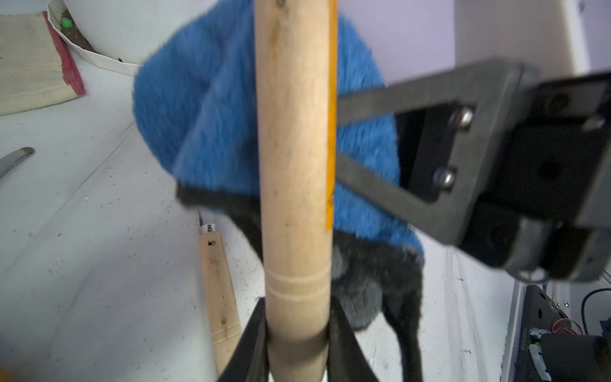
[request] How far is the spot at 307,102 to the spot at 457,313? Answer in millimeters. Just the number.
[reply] 348
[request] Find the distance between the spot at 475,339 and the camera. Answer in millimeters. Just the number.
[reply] 270
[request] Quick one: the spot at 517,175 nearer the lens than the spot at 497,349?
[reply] yes
